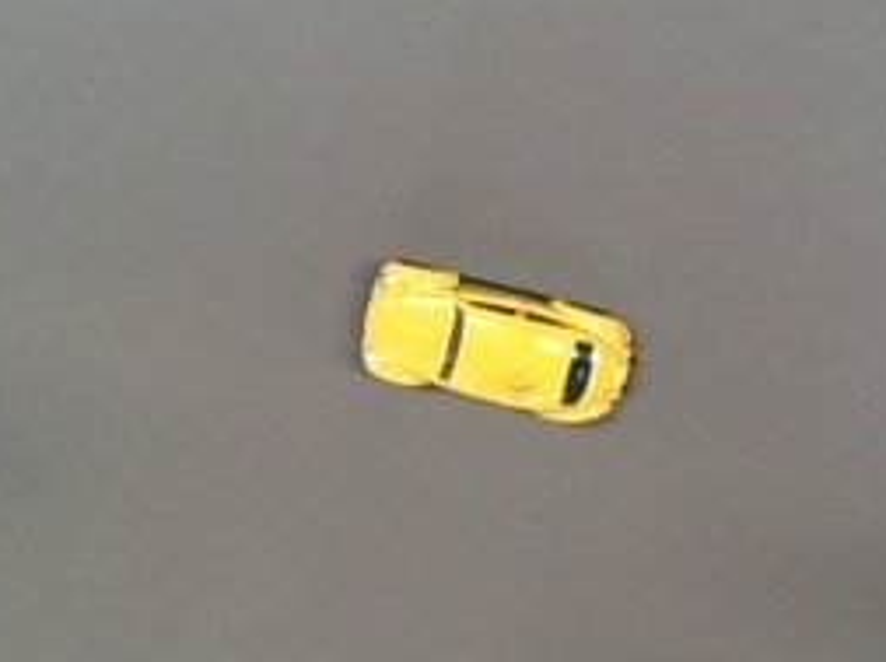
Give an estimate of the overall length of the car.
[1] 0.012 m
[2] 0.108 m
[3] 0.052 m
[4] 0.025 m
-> 2
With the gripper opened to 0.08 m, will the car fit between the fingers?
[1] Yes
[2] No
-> 1
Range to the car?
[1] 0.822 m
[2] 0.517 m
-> 2
